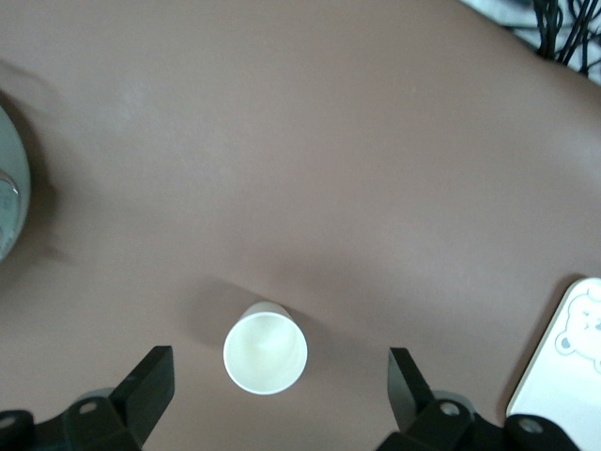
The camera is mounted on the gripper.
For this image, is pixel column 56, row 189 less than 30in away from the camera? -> yes
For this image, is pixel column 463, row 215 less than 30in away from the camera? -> yes
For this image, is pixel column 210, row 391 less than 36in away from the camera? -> yes
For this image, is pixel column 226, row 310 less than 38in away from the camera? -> yes
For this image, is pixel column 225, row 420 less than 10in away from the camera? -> no
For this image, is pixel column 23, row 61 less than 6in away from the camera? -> no
